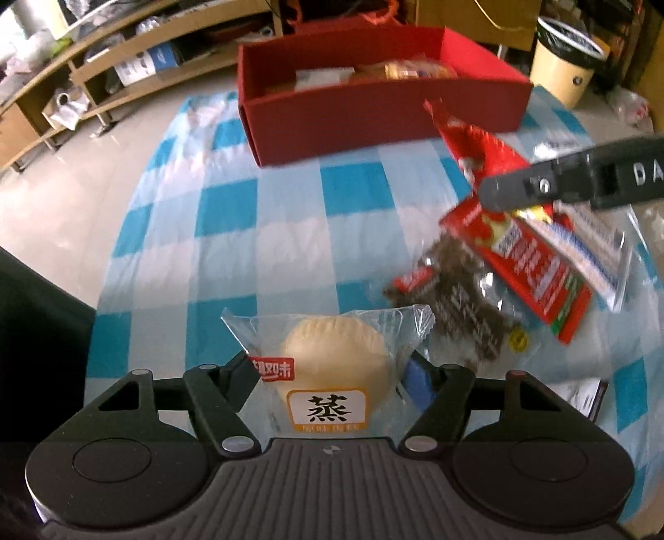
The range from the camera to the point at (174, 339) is 203 mm.
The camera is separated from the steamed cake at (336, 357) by 129 mm.
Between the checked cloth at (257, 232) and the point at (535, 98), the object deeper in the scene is the point at (535, 98).
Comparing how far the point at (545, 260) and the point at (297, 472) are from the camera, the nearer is the point at (297, 472).
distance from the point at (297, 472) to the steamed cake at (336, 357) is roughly 78 mm
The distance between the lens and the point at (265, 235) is 233 mm.
